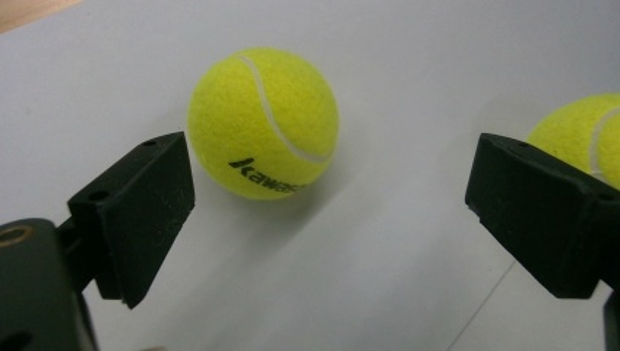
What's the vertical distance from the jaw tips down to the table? The tips are 2.4 inches up.
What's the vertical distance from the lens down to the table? The camera is at 6.1 inches.
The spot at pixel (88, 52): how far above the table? It's 0.0 inches up.
